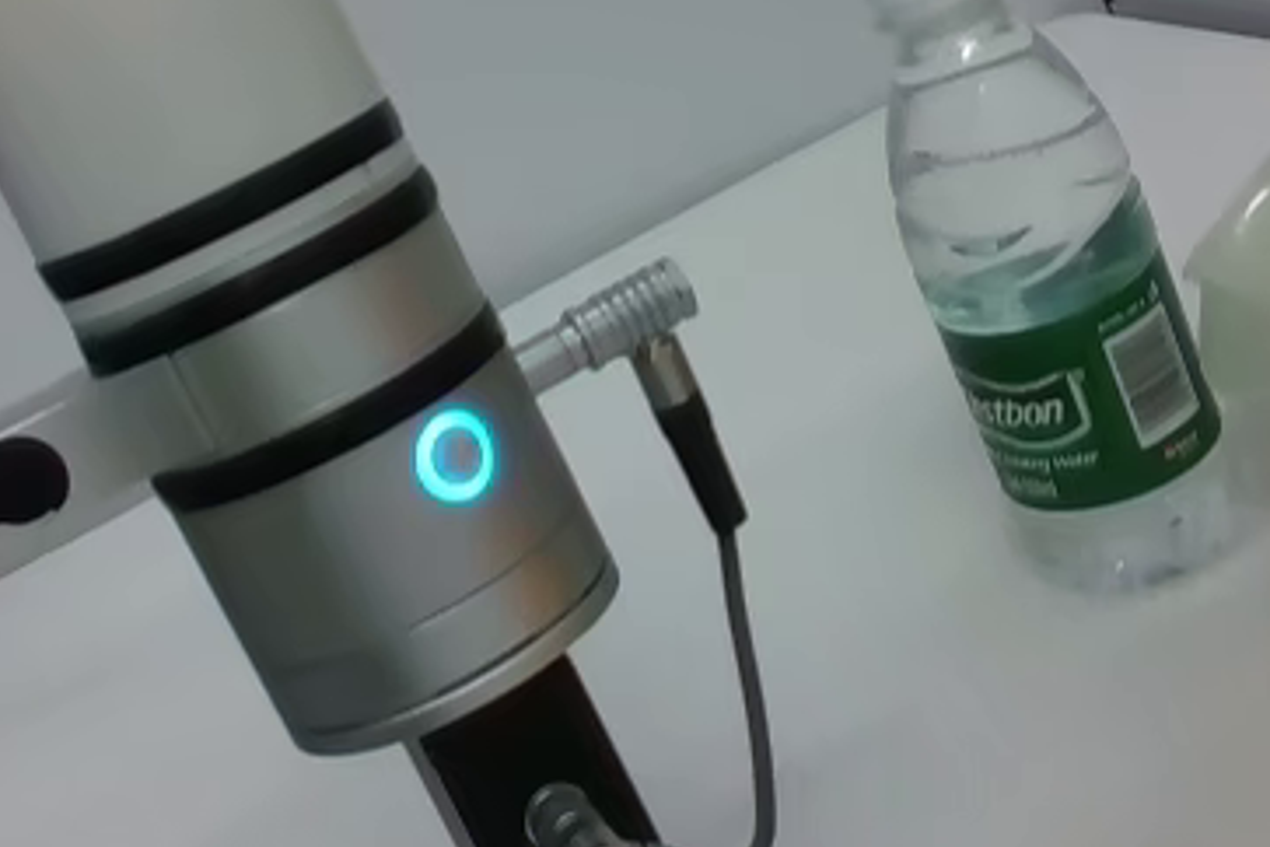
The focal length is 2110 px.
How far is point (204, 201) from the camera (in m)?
0.315
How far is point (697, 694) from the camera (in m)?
0.586
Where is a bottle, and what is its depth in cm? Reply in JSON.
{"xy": [1023, 218], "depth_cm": 50.7}
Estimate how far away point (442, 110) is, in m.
0.929
